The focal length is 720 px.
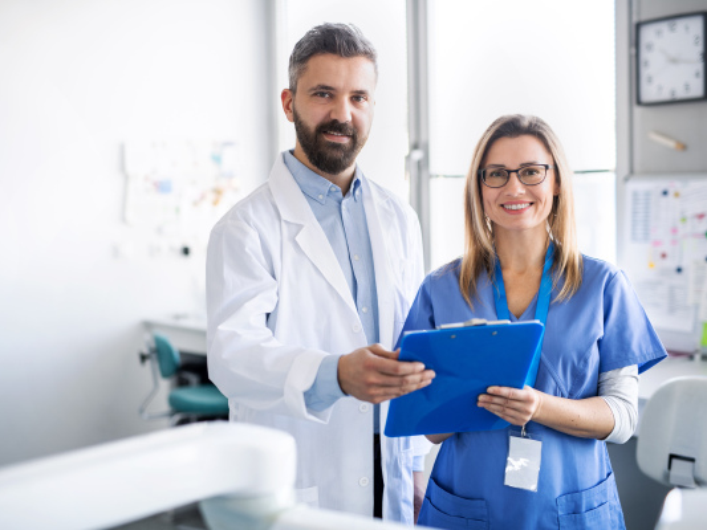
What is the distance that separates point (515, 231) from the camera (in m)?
1.55

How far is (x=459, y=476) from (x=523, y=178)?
632 mm

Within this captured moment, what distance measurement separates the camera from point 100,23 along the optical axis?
3.97 m

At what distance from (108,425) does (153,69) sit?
2.05 m

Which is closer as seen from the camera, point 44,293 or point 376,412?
point 376,412

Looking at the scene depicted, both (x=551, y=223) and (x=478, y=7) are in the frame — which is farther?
(x=478, y=7)

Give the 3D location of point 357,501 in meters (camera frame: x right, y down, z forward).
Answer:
(0.01, 0.55, 1.68)

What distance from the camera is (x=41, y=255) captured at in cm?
379

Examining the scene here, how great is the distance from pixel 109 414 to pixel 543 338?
10.8 feet

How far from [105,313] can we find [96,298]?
98 mm

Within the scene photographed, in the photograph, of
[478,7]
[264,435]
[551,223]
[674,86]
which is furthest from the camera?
[478,7]

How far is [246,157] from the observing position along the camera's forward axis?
4.60m

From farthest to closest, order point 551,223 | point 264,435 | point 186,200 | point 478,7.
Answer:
point 186,200 → point 478,7 → point 551,223 → point 264,435

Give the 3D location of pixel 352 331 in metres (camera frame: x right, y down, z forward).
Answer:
(0.00, 0.16, 1.69)

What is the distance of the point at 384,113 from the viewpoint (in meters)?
3.98

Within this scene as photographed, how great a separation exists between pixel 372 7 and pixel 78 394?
2.69 m

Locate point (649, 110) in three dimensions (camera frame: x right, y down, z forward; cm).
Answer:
(114, -59, 275)

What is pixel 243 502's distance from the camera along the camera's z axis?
550 mm

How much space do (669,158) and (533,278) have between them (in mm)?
1491

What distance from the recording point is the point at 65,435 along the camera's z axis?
3951mm

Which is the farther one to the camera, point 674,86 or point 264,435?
point 674,86

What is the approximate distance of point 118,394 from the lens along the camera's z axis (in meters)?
4.15

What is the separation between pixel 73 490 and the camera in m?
0.46
